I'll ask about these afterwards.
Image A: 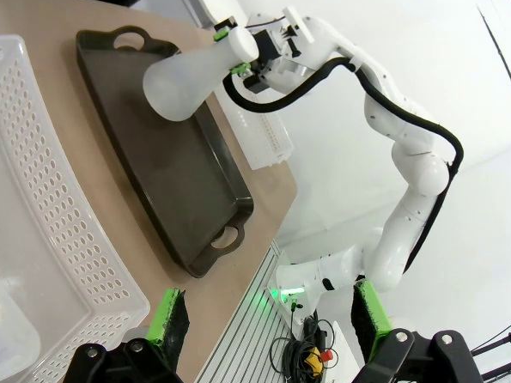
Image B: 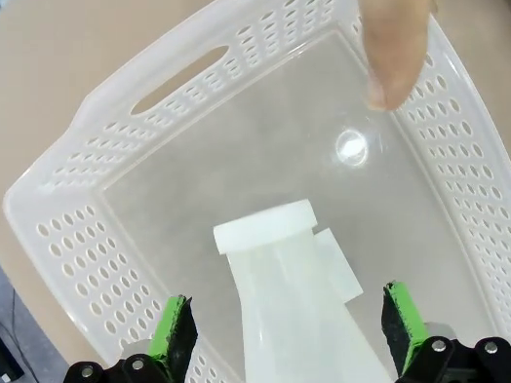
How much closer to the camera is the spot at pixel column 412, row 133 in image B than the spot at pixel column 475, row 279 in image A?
131.1 cm
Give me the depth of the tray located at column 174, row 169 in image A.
about 49.2 cm
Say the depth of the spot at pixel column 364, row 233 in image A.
about 171.6 cm
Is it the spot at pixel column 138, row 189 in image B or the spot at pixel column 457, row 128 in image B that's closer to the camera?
the spot at pixel column 457, row 128 in image B
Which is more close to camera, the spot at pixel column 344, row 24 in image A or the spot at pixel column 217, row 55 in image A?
the spot at pixel column 217, row 55 in image A
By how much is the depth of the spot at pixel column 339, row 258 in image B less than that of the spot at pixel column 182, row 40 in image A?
46.6 cm
